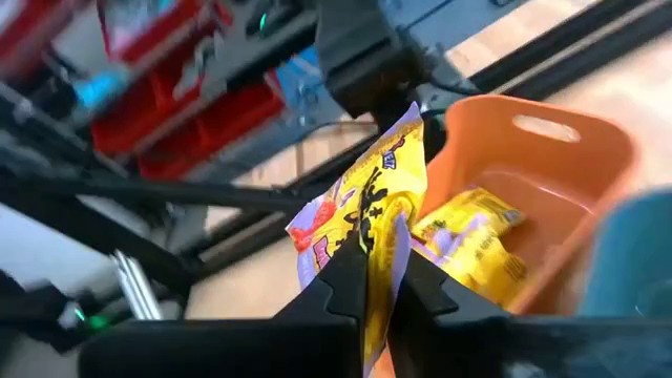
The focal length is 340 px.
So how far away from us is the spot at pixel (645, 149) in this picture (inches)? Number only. 10.0
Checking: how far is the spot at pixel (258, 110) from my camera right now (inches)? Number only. 80.0
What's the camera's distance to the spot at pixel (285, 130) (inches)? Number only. 87.1
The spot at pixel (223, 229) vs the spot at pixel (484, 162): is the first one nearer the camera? No.
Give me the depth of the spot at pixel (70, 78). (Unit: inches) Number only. 79.4
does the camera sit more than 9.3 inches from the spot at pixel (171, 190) Yes.
